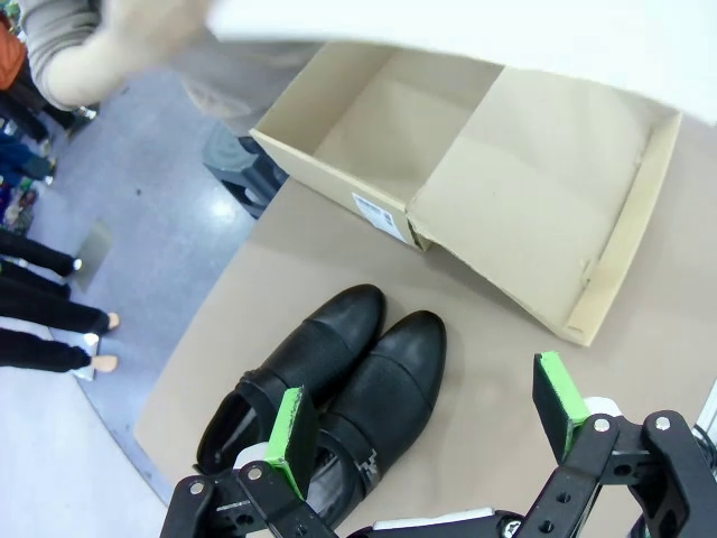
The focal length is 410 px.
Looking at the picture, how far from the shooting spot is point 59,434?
1.728 meters

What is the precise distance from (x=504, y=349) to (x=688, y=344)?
223mm

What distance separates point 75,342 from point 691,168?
8.167 feet

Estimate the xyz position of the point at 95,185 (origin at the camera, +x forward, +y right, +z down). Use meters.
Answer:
(2.179, -1.717, -0.582)

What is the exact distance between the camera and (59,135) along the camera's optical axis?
262.3 centimetres

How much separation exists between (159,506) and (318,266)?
64.74 inches

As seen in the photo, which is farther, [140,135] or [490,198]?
[140,135]

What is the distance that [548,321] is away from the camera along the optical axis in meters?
0.377

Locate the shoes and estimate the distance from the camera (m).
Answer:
[387, 370], 0.394 m

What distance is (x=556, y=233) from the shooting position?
1.256 feet

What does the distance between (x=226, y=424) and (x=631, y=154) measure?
1.845 feet

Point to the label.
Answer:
[379,214]

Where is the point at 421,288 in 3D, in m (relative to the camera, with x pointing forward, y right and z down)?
(0.453, 0.066, 0.014)

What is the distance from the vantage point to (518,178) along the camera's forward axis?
367 millimetres

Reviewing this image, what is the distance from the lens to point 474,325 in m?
0.426

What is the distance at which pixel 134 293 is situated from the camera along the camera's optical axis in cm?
180.9

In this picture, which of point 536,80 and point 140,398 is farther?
point 140,398

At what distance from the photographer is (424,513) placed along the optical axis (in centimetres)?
38.7
